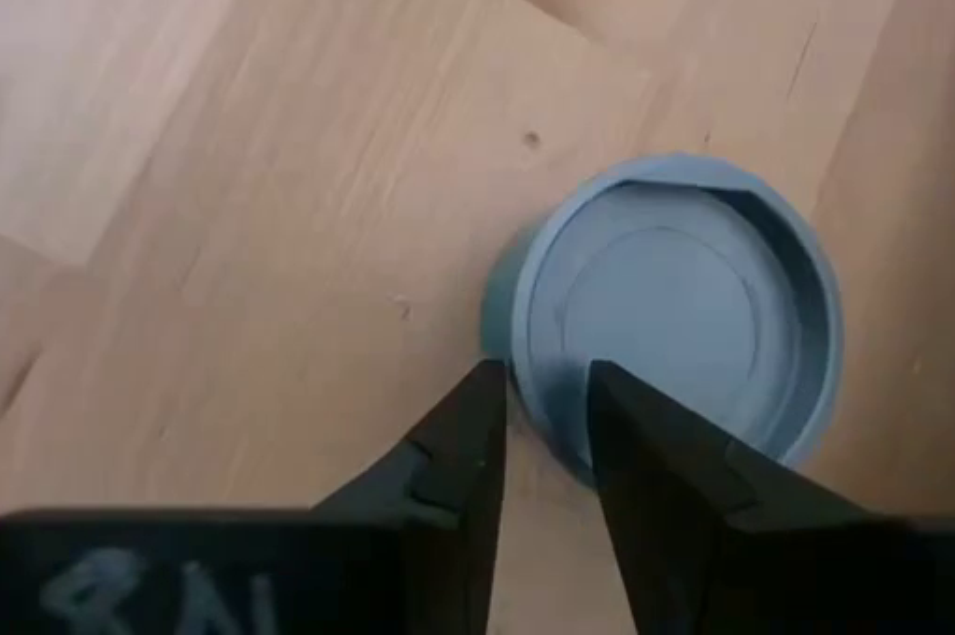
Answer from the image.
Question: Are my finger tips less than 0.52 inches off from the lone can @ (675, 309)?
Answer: No

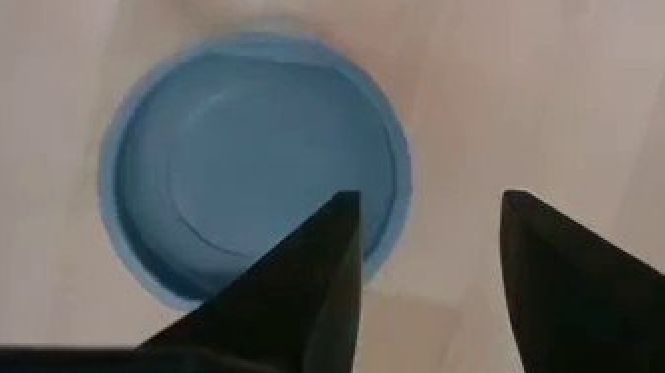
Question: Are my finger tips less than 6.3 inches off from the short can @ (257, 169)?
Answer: Yes

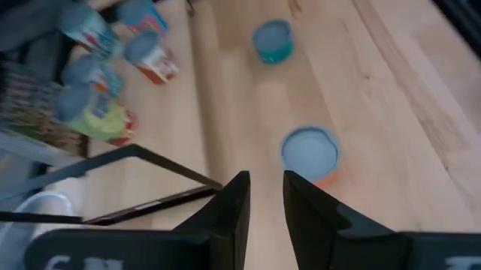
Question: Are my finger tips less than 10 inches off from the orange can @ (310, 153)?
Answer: Yes

